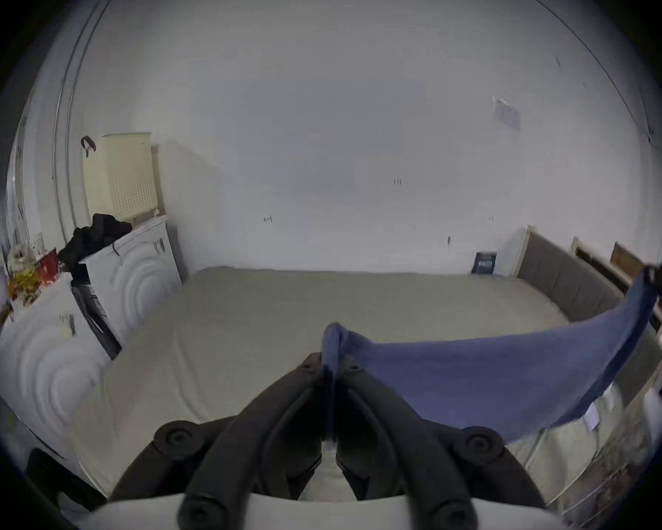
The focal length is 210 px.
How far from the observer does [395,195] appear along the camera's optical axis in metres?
0.964

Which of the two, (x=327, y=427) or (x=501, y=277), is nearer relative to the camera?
(x=327, y=427)

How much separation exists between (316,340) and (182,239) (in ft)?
3.485

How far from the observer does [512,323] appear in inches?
26.82

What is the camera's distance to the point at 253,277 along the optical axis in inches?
40.46

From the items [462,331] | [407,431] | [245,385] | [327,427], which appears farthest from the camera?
[462,331]

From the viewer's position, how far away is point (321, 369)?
9.2cm

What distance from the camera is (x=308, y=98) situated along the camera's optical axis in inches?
30.35

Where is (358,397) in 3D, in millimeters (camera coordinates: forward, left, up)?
(72, -11, -52)

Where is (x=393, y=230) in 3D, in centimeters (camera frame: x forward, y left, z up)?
(103.6, -32.0, 17.9)

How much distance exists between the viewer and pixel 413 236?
41.11 inches

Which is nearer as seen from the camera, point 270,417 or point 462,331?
point 270,417

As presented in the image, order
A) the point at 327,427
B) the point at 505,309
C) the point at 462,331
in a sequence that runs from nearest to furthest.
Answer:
the point at 327,427, the point at 462,331, the point at 505,309

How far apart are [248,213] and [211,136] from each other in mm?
475

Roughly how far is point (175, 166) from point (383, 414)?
1.391m

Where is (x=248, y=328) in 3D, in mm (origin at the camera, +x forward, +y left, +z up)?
(694, 295, -229)

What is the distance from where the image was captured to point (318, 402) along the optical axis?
8.3 centimetres

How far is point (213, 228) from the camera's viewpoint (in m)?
1.065

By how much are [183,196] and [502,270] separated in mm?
2049

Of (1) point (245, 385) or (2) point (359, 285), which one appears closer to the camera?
(1) point (245, 385)

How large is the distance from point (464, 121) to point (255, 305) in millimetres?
1336

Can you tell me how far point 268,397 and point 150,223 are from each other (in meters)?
1.182

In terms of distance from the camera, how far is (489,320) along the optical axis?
2.375ft
